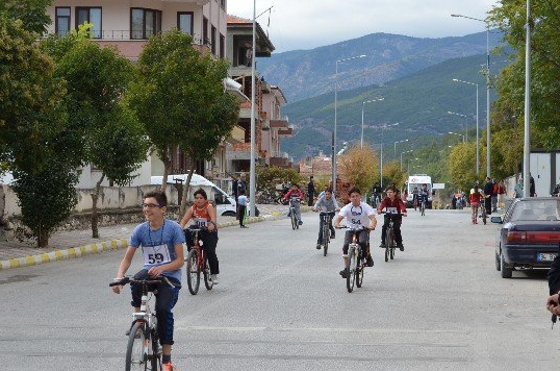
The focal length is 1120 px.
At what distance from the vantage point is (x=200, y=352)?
11624 mm

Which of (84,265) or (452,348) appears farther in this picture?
(84,265)

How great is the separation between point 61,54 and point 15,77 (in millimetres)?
10210

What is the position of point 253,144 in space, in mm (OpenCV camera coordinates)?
(-1286, -1991, 54367)

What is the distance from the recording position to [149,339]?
30.5 ft

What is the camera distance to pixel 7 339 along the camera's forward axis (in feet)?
41.2

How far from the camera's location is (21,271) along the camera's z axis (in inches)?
897

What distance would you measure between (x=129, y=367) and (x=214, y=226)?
1005 centimetres

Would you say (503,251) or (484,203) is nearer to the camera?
(503,251)

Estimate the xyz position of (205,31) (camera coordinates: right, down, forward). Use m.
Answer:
(-4.42, -9.12, 66.78)

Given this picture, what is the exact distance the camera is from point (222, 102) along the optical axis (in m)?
44.7

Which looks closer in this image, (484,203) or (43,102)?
(43,102)

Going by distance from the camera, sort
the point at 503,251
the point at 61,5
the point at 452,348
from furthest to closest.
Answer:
1. the point at 61,5
2. the point at 503,251
3. the point at 452,348

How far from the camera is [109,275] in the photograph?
21.6 metres

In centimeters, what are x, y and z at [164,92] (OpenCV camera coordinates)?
(-448, -363, 4373)

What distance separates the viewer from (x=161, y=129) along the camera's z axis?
43.4 meters

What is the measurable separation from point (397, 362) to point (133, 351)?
3198 millimetres

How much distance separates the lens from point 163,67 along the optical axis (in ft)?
144

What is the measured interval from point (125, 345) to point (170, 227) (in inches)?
100

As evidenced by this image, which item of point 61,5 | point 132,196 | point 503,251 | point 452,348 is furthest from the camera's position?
point 61,5

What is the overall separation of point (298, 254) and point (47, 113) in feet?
23.3

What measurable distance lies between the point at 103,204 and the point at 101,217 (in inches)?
30.0

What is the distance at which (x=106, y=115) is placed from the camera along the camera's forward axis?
1297 inches
